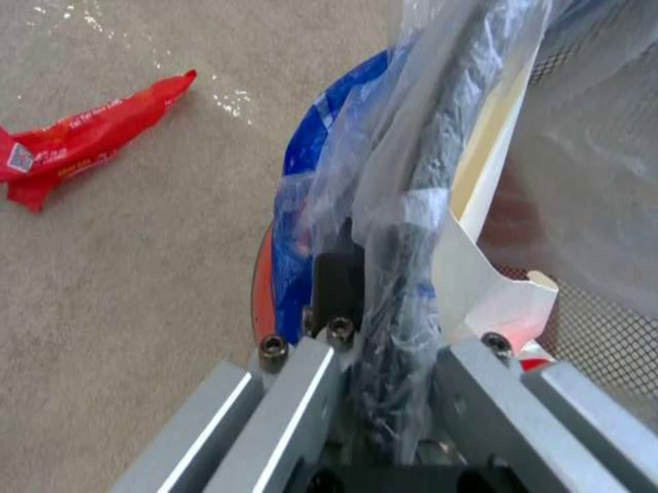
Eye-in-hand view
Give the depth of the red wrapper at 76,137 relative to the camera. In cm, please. 35.0 centimeters
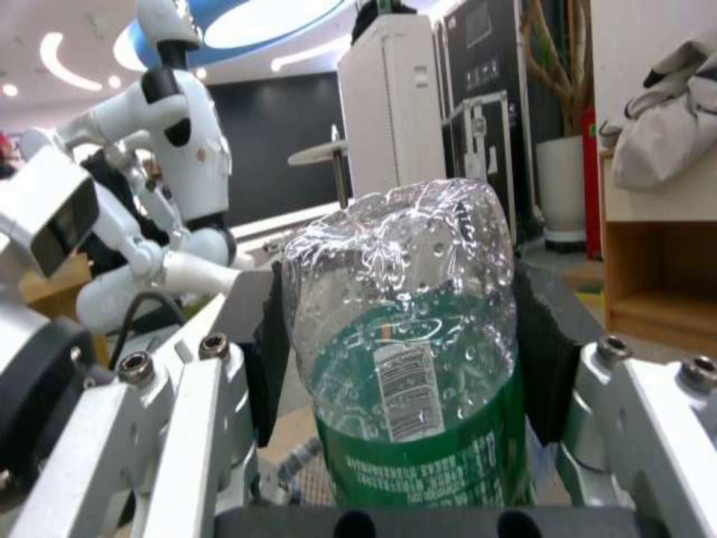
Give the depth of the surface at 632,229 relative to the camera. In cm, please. 112.9 centimeters
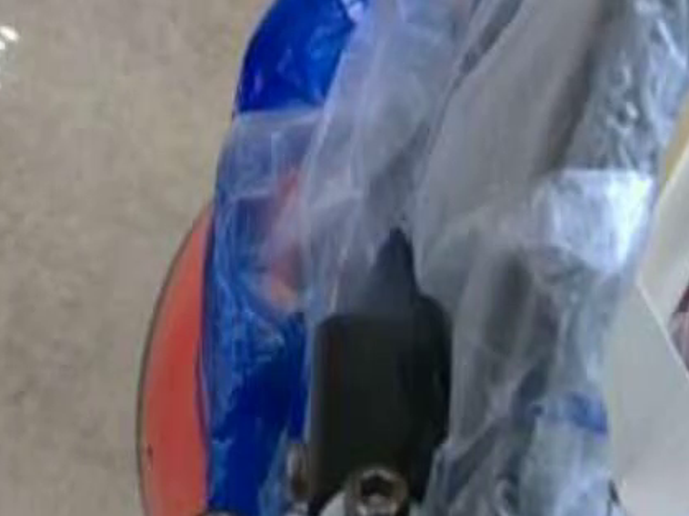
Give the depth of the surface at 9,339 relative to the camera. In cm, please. 43.3 centimeters
